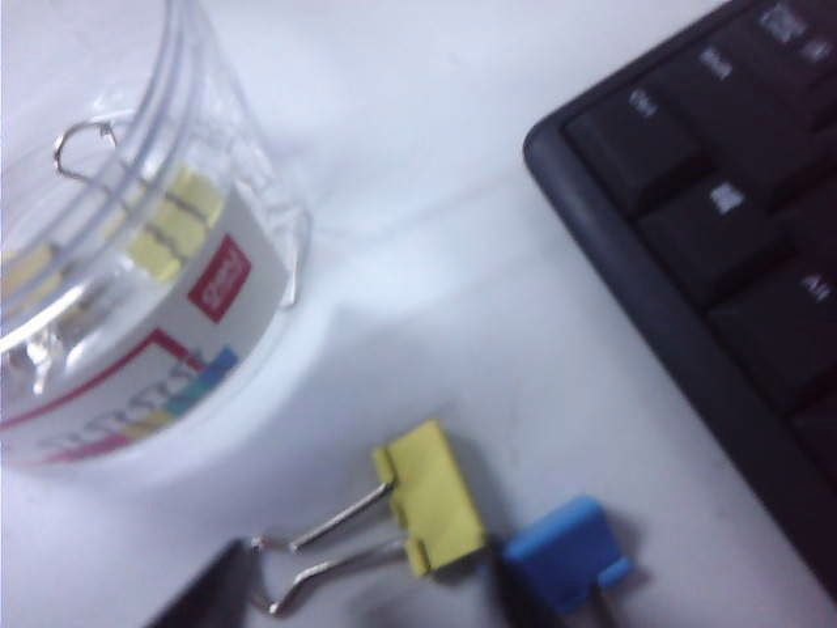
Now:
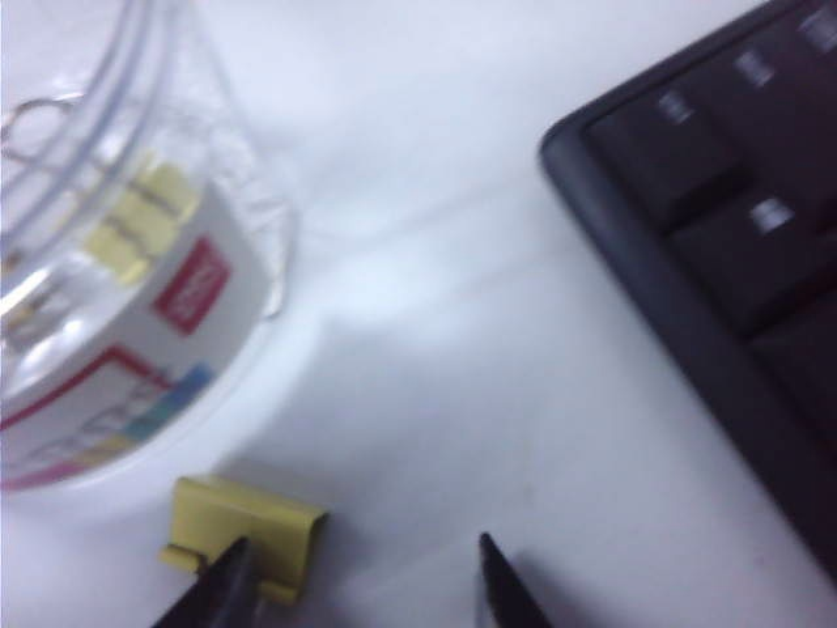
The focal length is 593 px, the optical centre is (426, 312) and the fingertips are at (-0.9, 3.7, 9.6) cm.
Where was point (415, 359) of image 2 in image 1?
[417, 342]
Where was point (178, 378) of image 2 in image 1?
[209, 360]
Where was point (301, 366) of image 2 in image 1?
[315, 350]
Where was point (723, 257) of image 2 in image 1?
[684, 238]
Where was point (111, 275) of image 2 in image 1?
[149, 275]
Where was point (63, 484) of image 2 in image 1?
[109, 457]
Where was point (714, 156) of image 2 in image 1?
[677, 146]
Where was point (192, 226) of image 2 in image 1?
[219, 228]
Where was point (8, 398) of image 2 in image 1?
[63, 380]
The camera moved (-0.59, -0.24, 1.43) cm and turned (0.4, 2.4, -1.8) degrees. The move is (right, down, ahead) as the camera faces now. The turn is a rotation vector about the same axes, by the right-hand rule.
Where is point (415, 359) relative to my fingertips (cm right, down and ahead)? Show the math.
Same point in image 1: (417, 342)
Lens distortion: small
Without the rotation = (417, 342) rotated by (-0.4, -2.4, 1.8) degrees = (391, 346)
Parallax in x = 391 - 415 = -24 px
Pixels from centre = 391 - 426 = -35 px
Depth = (focal length * move right - pixels from centre * move ahead) / parallax = (593 * (-0.59) - (-35) * 1.43) / (-24) = (-349.87 - (-50.05)) / (-24) = -299.82 / (-24) = 12.5 cm
Right of the camera = (x - centre x) * depth / focal length = (415 - 426) * 12.5 / 593 = -0.2 cm
Down from the camera = (y - centre y) * depth / focal length = (359 - 312) * 12.5 / 593 = 1.0 cm
From the fingertips = (right, down, depth) - fingertips = (-0.2, 1.0, 12.5) - (-0.9, 3.7, 9.6) = (0.7, -2.7, 2.9) cm
If I closed now, would that point be between the fingertips? no
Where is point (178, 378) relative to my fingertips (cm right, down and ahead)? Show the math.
Same point in image 1: (209, 360)
Lens distortion: small
Without the rotation = (209, 360) rotated by (-0.4, -2.4, 1.8) degrees = (179, 358)
Parallax in y = 358 - 378 = -20 px
Pixels from centre = 358 - 312 = 46 px
Depth = (focal length * move down - pixels from centre * move ahead) / parallax = (593 * (-0.24) - 46 * 1.43) / (-20) = (-142.32 - 65.78) / (-20) = -208.1 / (-20) = 10.4 cm
Right of the camera = (x - centre x) * depth / focal length = (178 - 426) * 10.4 / 593 = -4.3 cm
Down from the camera = (y - centre y) * depth / focal length = (378 - 312) * 10.4 / 593 = 1.2 cm
From the fingertips = (right, down, depth) - fingertips = (-4.3, 1.2, 10.4) - (-0.9, 3.7, 9.6) = (-3.4, -2.5, 0.8) cm
If I closed now, would that point be between the fingertips? no
